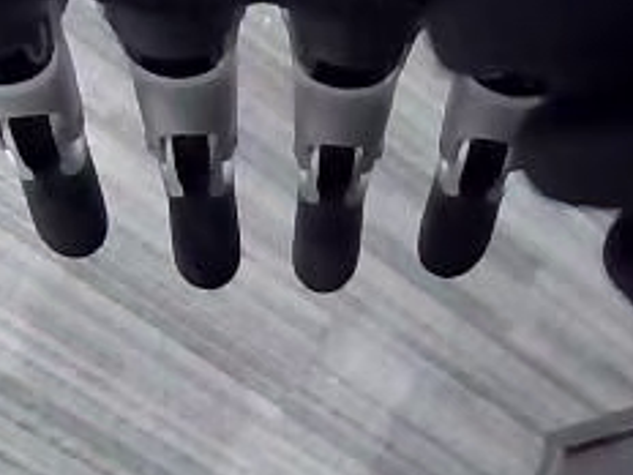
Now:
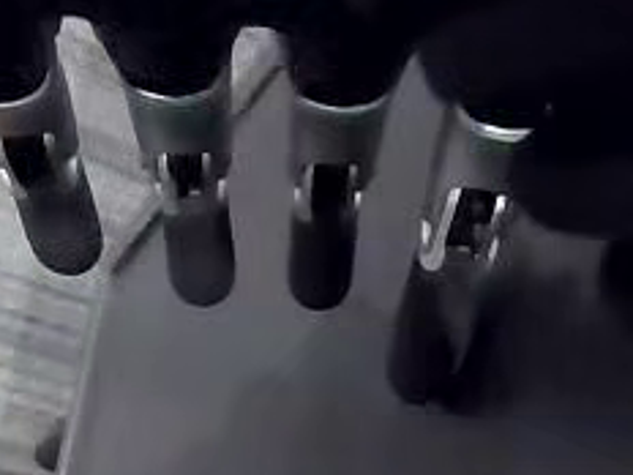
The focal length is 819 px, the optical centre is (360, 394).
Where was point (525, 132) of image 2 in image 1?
on the gripper
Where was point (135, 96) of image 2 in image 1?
on the gripper
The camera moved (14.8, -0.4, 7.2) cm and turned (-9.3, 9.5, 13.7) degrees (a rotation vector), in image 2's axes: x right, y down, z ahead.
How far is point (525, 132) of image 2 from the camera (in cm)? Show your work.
Same point in image 1: it moves with the camera, so can't triangulate
Depth: about 7.6 cm
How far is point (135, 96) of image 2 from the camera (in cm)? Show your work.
Same point in image 1: it moves with the camera, so can't triangulate
Depth: about 12.6 cm
